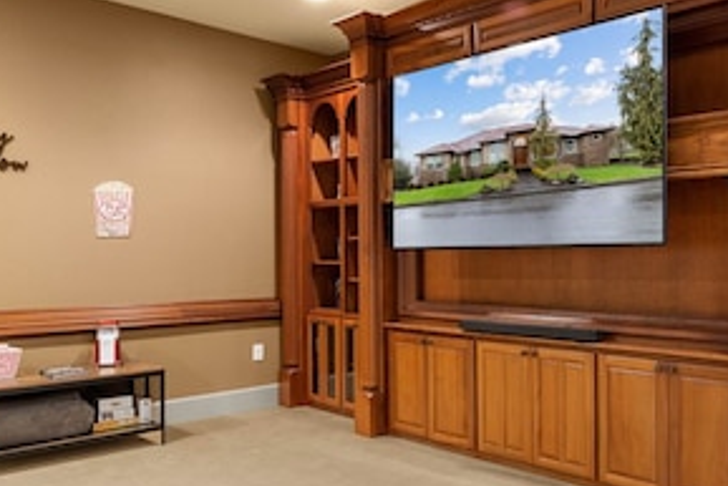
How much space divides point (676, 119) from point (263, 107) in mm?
3676

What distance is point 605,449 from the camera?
342 centimetres

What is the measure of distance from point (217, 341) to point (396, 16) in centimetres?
274

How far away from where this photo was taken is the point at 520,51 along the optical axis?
152 inches

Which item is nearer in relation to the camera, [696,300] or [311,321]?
[696,300]

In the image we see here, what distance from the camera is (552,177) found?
12.0 feet

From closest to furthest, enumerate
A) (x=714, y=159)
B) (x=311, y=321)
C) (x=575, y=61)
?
1. (x=714, y=159)
2. (x=575, y=61)
3. (x=311, y=321)

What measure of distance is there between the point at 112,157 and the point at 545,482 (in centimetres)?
360

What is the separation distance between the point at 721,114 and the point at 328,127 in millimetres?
3567

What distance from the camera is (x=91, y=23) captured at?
5.36 m

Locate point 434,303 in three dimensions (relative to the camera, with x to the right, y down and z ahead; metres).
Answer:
(0.49, 0.40, 4.83)

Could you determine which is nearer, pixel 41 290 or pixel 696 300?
pixel 696 300

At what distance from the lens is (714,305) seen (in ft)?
10.7

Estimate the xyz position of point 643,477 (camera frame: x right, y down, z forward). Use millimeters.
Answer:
(1333, 1124, 3233)

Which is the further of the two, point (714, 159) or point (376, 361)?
point (376, 361)

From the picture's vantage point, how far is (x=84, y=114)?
5337 millimetres

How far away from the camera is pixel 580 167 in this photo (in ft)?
11.5

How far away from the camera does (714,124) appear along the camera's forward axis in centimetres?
302

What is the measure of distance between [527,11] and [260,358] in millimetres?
3432

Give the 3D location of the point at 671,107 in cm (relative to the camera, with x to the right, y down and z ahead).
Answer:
(156, -70, 348)

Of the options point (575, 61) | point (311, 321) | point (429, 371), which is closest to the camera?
point (575, 61)

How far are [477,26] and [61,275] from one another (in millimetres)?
3103

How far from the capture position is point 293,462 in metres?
4.33
